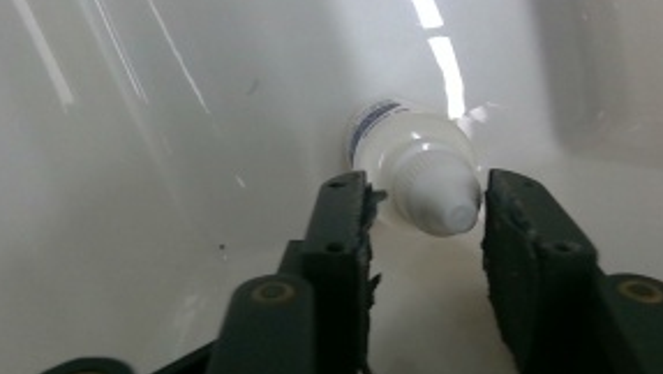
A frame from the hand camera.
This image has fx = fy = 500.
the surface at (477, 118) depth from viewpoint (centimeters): 17.2
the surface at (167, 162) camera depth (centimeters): 17.4
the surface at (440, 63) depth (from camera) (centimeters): 16.8
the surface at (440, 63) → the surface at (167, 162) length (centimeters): 9.8
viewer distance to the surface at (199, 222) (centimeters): 17.8
